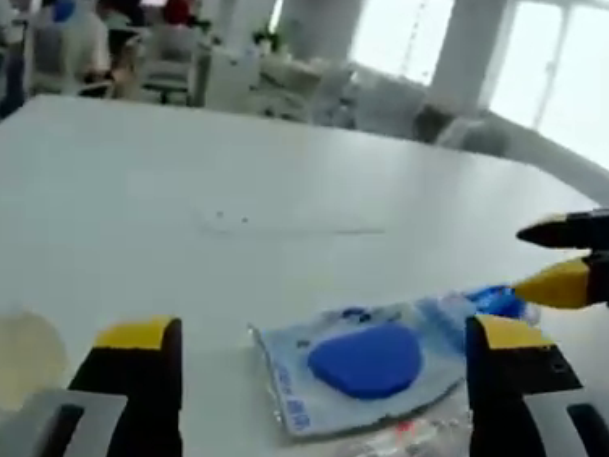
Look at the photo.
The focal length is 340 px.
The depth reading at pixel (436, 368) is 29.5 centimeters.
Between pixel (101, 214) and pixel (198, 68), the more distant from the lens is pixel (198, 68).
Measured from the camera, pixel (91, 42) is 170.7 centimeters away.
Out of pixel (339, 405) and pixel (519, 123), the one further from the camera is pixel (519, 123).
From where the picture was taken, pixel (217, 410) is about 23.0 centimeters away.
